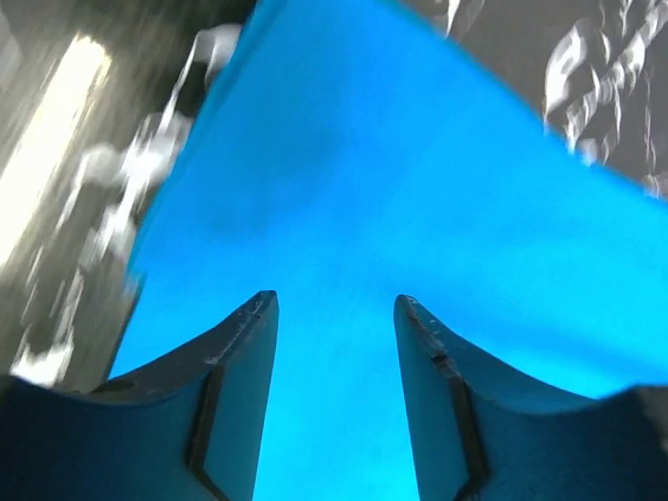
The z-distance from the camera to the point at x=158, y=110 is 146 mm.
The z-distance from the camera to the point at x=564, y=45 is 172 mm.
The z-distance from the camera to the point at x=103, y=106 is 142 mm.
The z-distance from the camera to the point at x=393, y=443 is 246 mm.
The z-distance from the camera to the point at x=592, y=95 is 185 mm.
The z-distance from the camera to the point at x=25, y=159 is 143 mm.
